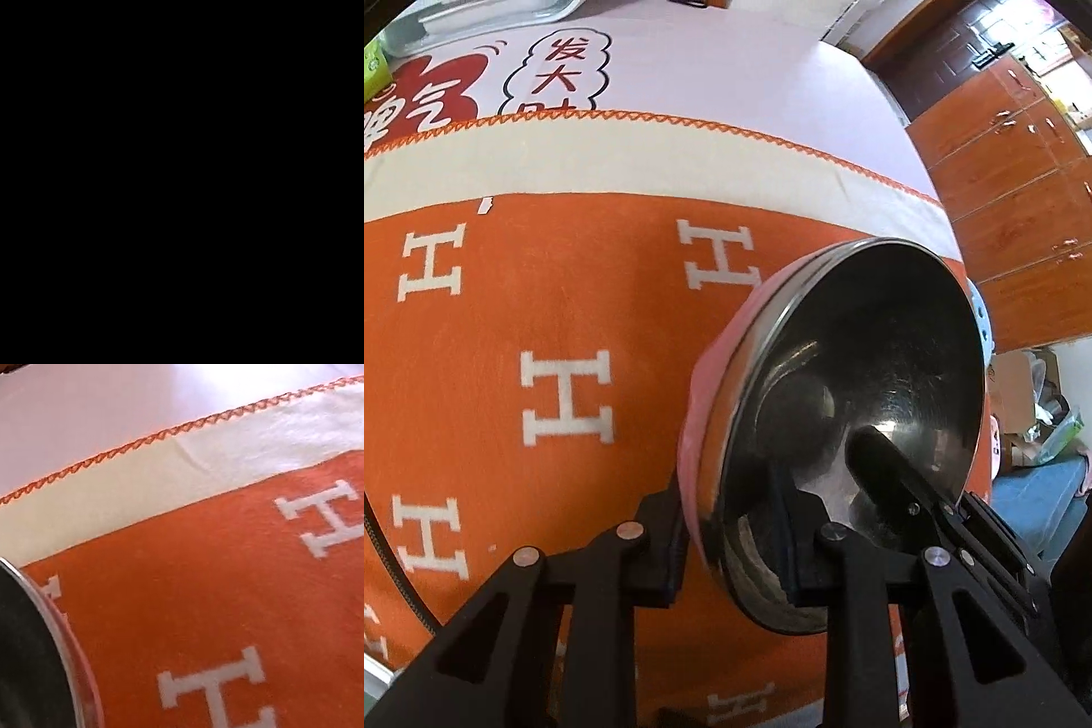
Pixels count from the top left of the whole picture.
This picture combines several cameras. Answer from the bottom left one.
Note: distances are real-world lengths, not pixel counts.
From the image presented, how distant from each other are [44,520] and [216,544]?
117 mm

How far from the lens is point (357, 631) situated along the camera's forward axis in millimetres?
171

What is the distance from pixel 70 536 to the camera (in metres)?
0.251

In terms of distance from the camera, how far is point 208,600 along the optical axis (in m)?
0.198

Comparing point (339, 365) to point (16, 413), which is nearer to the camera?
point (339, 365)

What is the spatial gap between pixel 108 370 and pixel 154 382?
0.237ft

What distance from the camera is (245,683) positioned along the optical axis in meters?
0.168

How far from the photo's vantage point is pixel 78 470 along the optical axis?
293 millimetres

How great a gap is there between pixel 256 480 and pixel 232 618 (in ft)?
0.297

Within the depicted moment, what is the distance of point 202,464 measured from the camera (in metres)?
0.262

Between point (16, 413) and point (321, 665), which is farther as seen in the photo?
point (16, 413)

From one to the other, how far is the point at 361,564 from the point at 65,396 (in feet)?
1.017

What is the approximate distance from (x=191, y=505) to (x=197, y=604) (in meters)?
0.066

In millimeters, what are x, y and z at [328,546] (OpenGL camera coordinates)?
(73, 3, -203)

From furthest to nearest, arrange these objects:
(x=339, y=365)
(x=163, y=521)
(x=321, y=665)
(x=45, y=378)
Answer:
1. (x=45, y=378)
2. (x=339, y=365)
3. (x=163, y=521)
4. (x=321, y=665)

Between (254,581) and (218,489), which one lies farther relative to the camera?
(218,489)

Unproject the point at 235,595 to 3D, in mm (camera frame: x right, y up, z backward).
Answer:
(25, -22, -196)

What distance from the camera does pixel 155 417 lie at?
312 millimetres

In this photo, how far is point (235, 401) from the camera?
0.985 ft

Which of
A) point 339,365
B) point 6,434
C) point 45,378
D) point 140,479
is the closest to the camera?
point 140,479

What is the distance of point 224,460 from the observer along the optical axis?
0.259 metres

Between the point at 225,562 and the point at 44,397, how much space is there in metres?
0.291

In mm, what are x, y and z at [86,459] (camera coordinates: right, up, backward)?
(-65, 64, -299)
